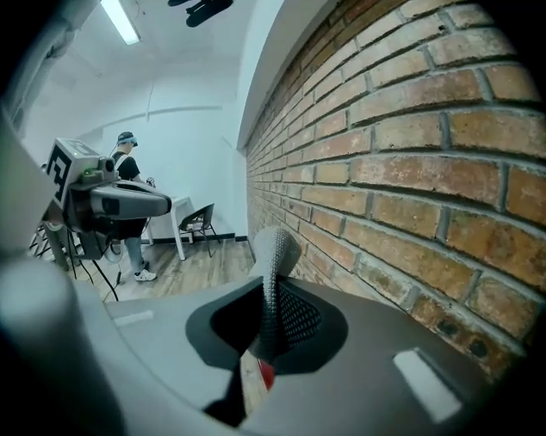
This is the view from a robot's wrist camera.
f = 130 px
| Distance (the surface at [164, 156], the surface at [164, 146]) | 15 cm |
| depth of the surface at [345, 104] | 20 cm |
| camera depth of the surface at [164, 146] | 145 cm |
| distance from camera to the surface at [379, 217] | 18 cm |
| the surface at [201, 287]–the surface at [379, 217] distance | 141 cm |
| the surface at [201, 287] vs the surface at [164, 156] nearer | The surface at [201, 287] |
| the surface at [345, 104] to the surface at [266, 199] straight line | 68 cm |
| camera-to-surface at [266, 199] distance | 84 cm |
